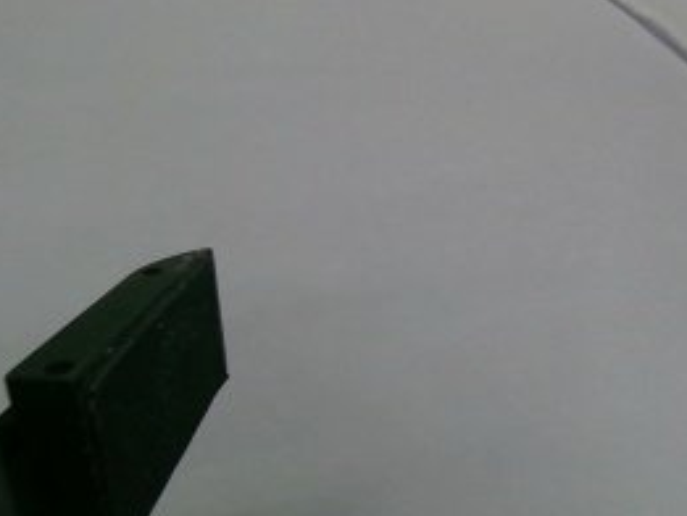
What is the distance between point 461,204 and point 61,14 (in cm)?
22.0

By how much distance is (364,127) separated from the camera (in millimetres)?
249

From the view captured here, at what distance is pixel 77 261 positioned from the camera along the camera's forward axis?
0.608 feet

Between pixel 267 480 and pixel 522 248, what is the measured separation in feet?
0.39

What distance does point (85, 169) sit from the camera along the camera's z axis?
0.707 ft

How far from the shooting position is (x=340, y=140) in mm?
240

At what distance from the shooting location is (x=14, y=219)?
196 millimetres

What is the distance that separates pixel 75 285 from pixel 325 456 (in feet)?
0.30

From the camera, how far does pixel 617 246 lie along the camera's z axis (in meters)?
0.21

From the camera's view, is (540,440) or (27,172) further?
(27,172)

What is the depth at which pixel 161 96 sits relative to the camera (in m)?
0.25

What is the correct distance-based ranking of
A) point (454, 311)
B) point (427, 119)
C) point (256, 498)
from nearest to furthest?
point (256, 498), point (454, 311), point (427, 119)

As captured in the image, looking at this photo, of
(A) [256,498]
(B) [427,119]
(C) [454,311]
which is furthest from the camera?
(B) [427,119]

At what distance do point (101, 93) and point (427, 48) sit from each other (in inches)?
6.42

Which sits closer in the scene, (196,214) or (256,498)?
(256,498)

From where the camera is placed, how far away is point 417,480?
0.14 meters

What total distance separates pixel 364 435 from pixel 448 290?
0.194 feet

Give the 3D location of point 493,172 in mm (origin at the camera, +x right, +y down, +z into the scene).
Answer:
(63, -36, 234)

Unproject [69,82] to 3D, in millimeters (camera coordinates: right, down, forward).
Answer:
(-114, -73, 254)

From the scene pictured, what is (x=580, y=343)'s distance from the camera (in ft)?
0.58

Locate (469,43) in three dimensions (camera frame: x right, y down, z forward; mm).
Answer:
(72, -121, 317)

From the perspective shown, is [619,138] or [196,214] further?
[619,138]

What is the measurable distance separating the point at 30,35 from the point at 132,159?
0.11 m
